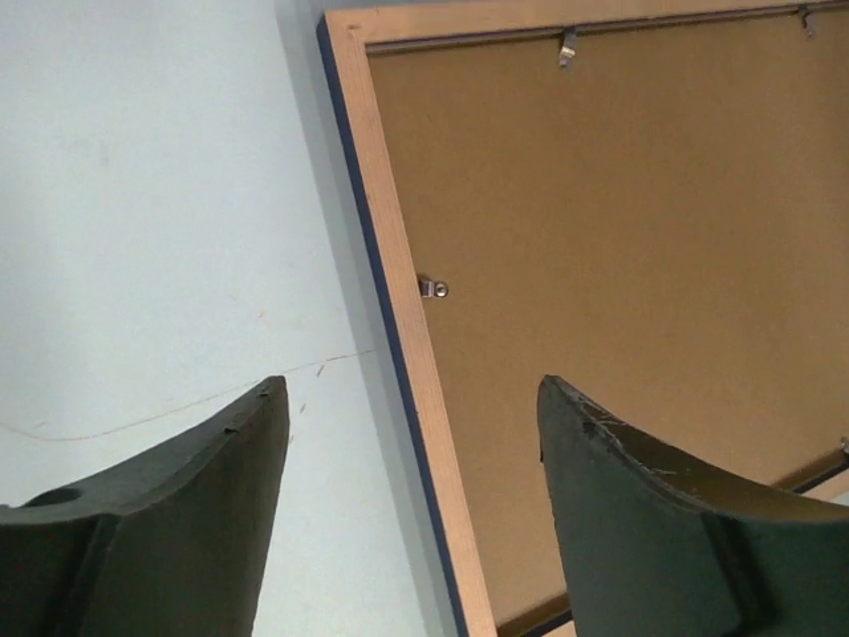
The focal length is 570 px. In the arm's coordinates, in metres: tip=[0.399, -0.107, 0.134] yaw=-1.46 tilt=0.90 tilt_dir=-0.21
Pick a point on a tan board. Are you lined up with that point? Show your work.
Tan board: pixel (661, 195)
Going straight down, the gripper lands at: (318, 351)
Gap right in the picture ~ 0.197 m
Gap up in the picture ~ 0.083 m
Picture right, in the arm's axes = (cos(yaw), sin(yaw)) = (cos(-1.46), sin(-1.46)) = (0.111, -0.994)
Picture up, in the arm's axes = (-sin(yaw), cos(yaw)) = (0.994, 0.111)
Move = gap right * picture right + gap up * picture up = 0.197 * (0.111, -0.994) + 0.083 * (0.994, 0.111) = (0.104, -0.187) m
Goal = tip + move = (0.399, -0.107) + (0.104, -0.187) = (0.503, -0.294) m
Distance to move = sqrt(0.104**2 + (-0.187)**2) = 0.214 m
Lined up (within 0.02 m)? 0.214 >= 0.02, so no
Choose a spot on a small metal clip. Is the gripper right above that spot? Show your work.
Small metal clip: pixel (567, 53)
Going straight down, the gripper lands at: (318, 351)
Gap right in the picture ~ 0.131 m
Gap up in the picture ~ 0.152 m
Picture right, in the arm's axes = (cos(yaw), sin(yaw)) = (cos(-1.46), sin(-1.46)) = (0.111, -0.994)
Picture up, in the arm's axes = (-sin(yaw), cos(yaw)) = (0.994, 0.111)
Move = gap right * picture right + gap up * picture up = 0.131 * (0.111, -0.994) + 0.152 * (0.994, 0.111) = (0.166, -0.113) m
Goal = tip + move = (0.399, -0.107) + (0.166, -0.113) = (0.565, -0.220) m
Distance to move = sqrt(0.166**2 + (-0.113)**2) = 0.201 m
Lined up (within 0.02 m)? 0.201 >= 0.02, so no
